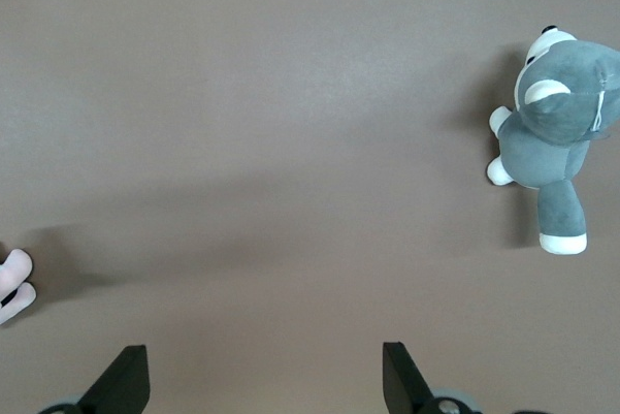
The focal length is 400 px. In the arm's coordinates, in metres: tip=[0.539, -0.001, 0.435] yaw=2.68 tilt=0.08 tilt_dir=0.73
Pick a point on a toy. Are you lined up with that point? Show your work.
Toy: at (568, 82)
Spot straight below the gripper: (290, 190)
Offset right in the picture ≈ 0.299 m
Offset up in the picture ≈ 0.137 m
Picture right, in the arm's axes = (cos(yaw), sin(yaw)) = (cos(2.68), sin(2.68)) = (-0.895, 0.445)
Picture up, in the arm's axes = (-sin(yaw), cos(yaw)) = (-0.445, -0.895)
Move = offset right × picture right + offset up × picture up = 0.299 × (-0.895, 0.445) + 0.137 × (-0.445, -0.895) = (-0.329, 0.010) m
New position = tip + move = (0.539, -0.001) + (-0.329, 0.010) = (0.210, 0.009) m
Length of the move = √((-0.329)² + 0.010²) = 0.329 m
Lined up (within 0.02 m)? 0.329 ≥ 0.02, so no
